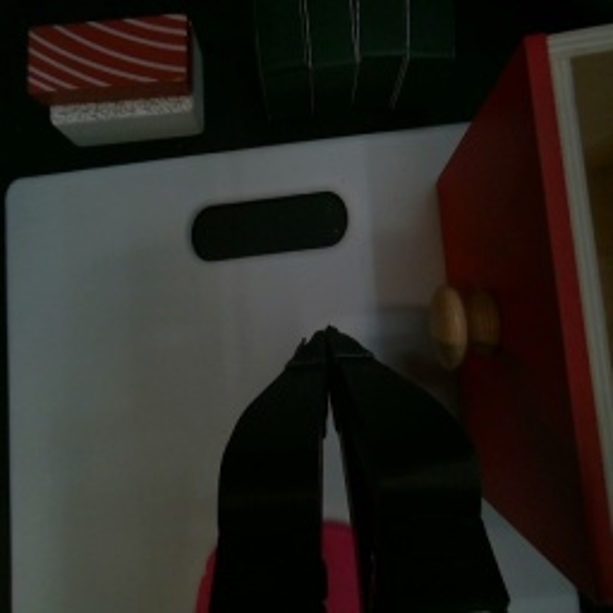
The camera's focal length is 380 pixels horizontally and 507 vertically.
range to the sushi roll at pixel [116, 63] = 0.182 m.
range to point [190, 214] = 0.207 m.
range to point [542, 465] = 0.118 m.
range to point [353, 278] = 0.201 m.
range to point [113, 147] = 0.212 m.
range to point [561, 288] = 0.102 m.
